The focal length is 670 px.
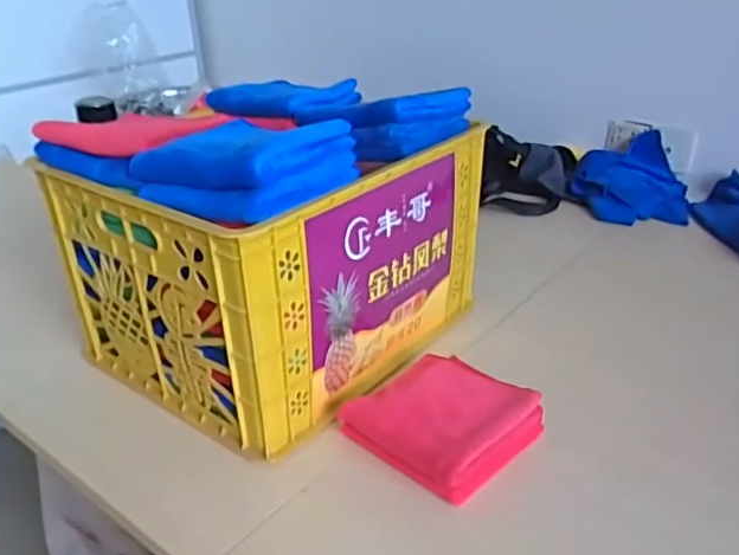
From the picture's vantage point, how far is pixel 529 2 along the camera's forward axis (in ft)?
7.323

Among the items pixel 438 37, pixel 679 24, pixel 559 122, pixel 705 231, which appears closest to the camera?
pixel 705 231

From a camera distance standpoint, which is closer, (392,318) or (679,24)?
(392,318)

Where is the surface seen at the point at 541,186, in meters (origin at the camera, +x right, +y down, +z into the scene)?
(0.411, -0.218, 1.600)

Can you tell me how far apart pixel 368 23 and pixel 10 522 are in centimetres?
210.1

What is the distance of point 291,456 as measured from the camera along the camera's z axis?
0.774 m

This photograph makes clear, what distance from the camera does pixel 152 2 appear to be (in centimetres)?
241.7

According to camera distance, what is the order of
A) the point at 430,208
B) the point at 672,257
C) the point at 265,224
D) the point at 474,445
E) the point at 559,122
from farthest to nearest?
the point at 559,122 > the point at 672,257 > the point at 430,208 > the point at 474,445 > the point at 265,224

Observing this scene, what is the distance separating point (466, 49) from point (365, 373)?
1837 millimetres

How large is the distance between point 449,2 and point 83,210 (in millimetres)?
1971

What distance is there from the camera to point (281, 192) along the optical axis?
65.8 centimetres

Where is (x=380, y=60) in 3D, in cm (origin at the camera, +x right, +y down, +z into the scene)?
(4.4, -84.6, 263.2)

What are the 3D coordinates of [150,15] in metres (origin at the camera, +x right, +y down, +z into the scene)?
(-0.784, -0.939, 2.429)

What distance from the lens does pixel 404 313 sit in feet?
3.008

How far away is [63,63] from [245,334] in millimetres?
2228

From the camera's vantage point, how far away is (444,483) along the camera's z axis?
2.276 ft

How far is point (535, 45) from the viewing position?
224.0cm

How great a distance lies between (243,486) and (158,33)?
2.116 meters

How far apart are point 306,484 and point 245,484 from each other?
0.067 meters

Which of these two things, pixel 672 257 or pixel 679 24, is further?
pixel 679 24

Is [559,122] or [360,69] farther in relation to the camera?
[360,69]

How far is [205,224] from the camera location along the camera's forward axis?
2.150ft

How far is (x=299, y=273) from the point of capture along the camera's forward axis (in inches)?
27.90
